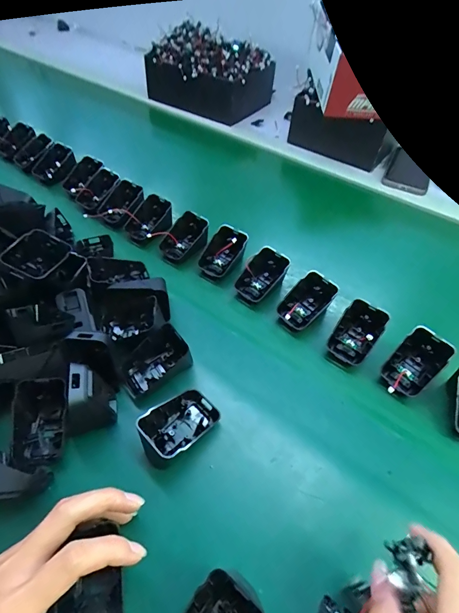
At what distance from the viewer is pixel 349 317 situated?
1.239 feet

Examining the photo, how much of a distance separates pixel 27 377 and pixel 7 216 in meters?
0.221

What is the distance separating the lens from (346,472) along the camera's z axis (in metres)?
0.297

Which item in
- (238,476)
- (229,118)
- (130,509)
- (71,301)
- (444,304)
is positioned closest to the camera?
(130,509)

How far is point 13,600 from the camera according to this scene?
19.4 centimetres

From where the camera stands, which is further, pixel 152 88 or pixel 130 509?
pixel 152 88

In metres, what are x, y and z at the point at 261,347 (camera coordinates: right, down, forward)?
(0.035, 0.045, 0.379)

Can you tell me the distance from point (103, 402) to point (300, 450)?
183 mm

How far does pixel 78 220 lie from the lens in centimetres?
49.5

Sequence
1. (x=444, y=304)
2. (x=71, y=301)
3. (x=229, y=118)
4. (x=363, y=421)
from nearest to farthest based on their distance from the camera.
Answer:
(x=363, y=421) < (x=71, y=301) < (x=229, y=118) < (x=444, y=304)

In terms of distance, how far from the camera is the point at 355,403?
343 millimetres

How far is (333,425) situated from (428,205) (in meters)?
0.449

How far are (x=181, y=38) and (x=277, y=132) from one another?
26.0 centimetres

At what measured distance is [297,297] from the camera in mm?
404

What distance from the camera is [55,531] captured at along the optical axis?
22.2 cm

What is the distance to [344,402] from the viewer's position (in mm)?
342

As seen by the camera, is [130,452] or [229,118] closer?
[130,452]

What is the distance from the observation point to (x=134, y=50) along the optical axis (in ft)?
4.278

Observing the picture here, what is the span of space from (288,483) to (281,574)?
0.062 metres

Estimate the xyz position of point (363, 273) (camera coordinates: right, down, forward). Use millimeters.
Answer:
(309, -76, 793)

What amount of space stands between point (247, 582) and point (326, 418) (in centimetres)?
14.5

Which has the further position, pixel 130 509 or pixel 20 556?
pixel 130 509

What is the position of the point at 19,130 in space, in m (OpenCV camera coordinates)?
(-0.347, -0.290, 0.567)
